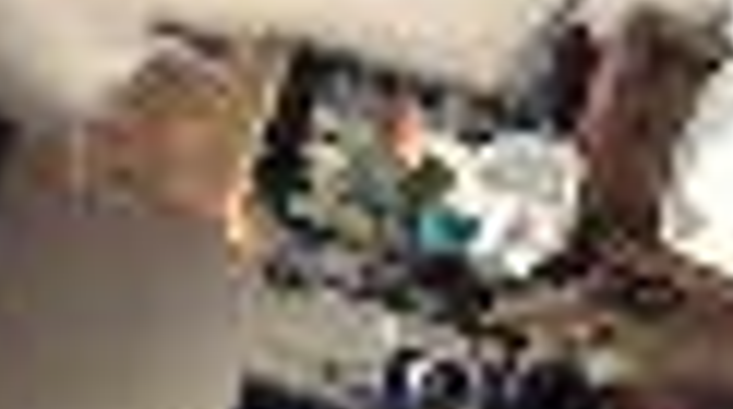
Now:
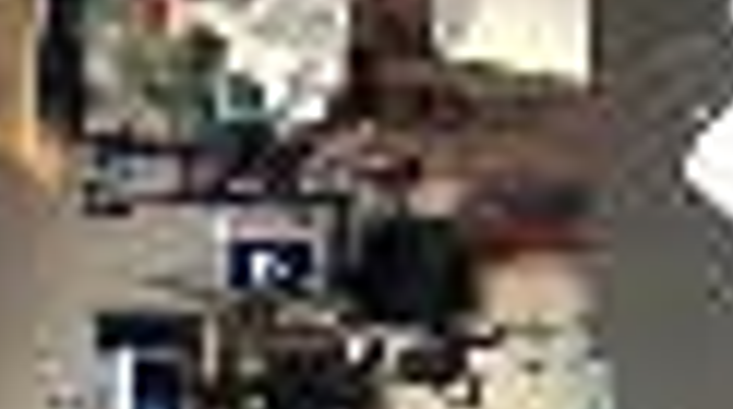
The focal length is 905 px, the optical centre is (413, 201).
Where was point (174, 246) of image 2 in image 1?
[341, 339]
